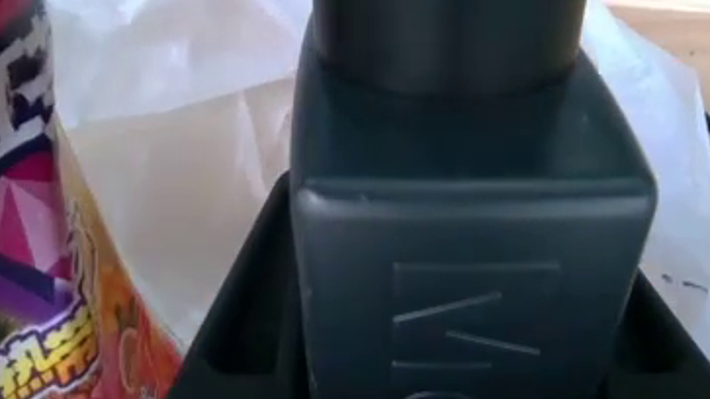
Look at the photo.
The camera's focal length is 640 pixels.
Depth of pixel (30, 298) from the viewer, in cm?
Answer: 10.3 centimeters from the camera.
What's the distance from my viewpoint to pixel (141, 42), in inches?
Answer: That's 8.0 inches.
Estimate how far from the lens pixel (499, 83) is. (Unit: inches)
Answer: Its depth is about 2.6 inches.
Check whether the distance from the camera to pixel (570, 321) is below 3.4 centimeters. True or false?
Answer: False
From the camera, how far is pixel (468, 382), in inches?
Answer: 2.8 inches, roughly.
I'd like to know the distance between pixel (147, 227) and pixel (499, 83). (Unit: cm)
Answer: Roughly 17.4 centimeters in a straight line.
